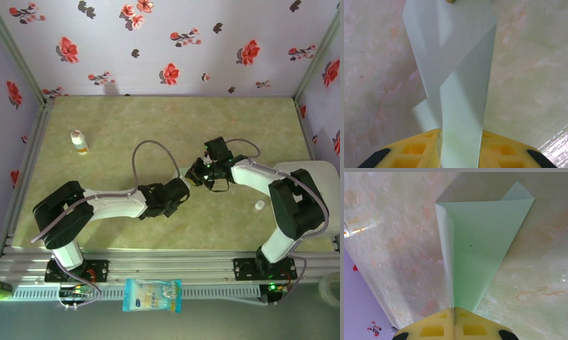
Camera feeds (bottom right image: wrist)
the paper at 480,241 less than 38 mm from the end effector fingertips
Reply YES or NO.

NO

